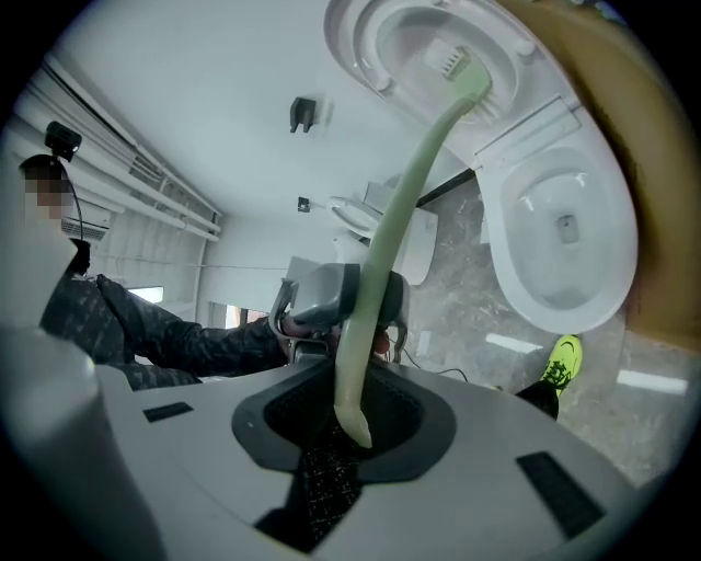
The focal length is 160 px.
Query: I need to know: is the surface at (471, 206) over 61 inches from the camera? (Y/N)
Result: N
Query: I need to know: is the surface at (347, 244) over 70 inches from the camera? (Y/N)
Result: Y
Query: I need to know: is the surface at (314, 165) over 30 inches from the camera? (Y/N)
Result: Y
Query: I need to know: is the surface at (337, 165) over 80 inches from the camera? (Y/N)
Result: N
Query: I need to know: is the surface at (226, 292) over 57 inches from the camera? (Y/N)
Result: Y
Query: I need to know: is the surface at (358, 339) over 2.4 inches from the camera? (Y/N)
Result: Y
